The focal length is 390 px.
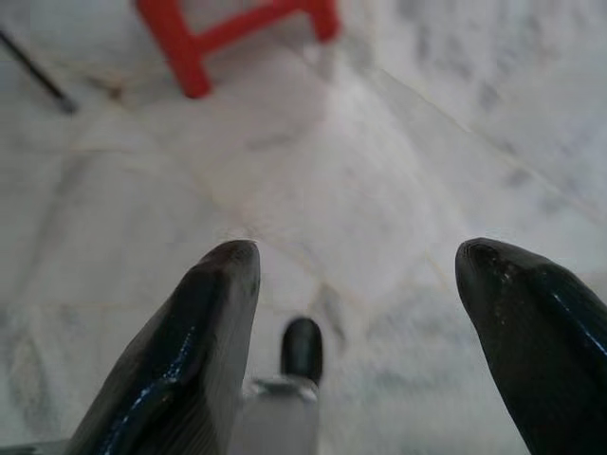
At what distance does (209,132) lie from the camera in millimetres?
822

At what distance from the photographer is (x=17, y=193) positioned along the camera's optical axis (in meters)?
0.865

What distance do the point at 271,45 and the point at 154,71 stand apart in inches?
10.38

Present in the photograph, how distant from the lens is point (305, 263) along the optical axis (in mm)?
667

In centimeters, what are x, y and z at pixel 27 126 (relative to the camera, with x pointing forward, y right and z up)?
(87.4, -60.7, 21.3)

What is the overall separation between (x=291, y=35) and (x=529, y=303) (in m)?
0.862

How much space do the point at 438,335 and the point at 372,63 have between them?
1.727 ft

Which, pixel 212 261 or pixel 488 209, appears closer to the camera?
pixel 212 261

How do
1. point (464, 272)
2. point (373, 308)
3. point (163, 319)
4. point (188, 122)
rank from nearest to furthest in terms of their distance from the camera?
point (163, 319) → point (464, 272) → point (373, 308) → point (188, 122)

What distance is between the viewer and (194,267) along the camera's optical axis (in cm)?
7.7

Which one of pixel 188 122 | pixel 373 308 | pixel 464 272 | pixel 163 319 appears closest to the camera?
pixel 163 319

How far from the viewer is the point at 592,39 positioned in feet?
2.464

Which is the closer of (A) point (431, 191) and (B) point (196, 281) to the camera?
(B) point (196, 281)

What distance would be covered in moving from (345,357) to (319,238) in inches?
7.92

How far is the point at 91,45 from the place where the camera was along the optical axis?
2.865 ft

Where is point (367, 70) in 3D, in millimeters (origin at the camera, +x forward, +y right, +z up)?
(774, 137, 302)

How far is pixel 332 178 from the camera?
2.345 ft

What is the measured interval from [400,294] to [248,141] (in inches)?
16.94

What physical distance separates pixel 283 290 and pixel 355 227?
165 mm

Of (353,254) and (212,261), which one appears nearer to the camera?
(212,261)

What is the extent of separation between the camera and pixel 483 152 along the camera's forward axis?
0.674m

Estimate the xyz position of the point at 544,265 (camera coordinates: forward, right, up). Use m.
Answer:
(0.071, 0.046, -0.008)

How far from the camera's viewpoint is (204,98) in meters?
0.833
